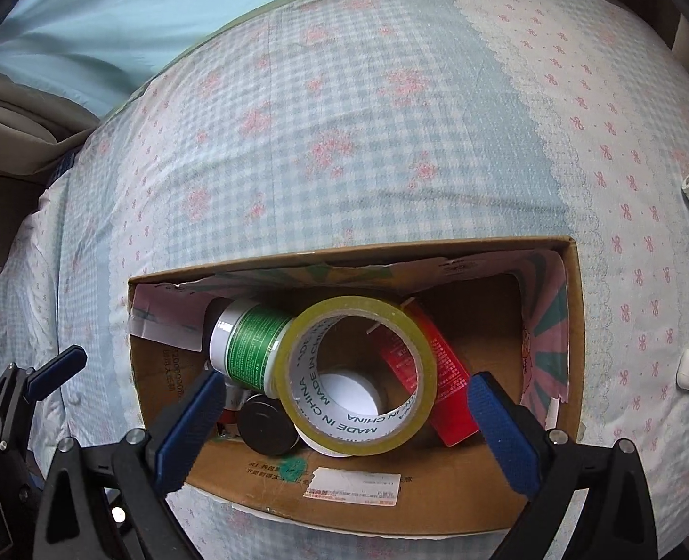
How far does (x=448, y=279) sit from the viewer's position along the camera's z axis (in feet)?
0.629

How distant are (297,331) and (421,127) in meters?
0.205

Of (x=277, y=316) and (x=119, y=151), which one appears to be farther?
(x=119, y=151)

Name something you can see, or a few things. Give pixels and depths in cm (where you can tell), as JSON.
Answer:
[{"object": "open cardboard box", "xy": [441, 502], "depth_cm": 13.7}, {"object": "yellow tape roll", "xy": [360, 375]}, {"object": "red pack", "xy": [441, 384]}, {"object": "green-labelled white jar", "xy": [248, 347], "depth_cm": 19.1}, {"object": "black round tin", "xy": [268, 425], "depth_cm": 20.5}]

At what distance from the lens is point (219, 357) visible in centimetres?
19.7

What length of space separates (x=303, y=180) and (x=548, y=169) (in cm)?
22.7

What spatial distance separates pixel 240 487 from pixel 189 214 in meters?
0.296

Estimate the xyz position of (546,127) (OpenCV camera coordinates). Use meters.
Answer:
(0.188, -0.145, 0.193)

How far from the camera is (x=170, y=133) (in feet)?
1.132

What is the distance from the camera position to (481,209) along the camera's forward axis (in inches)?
8.32

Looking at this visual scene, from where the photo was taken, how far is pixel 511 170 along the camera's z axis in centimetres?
20.4

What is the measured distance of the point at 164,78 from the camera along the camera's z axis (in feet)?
1.232

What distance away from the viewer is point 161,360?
21.8 centimetres

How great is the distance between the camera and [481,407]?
95 mm

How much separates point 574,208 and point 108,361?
2.159 feet

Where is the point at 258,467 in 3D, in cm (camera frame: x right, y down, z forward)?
(-7.2, 15.5, 19.6)

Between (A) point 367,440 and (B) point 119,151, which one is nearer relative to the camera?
(A) point 367,440

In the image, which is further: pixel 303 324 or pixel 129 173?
pixel 129 173
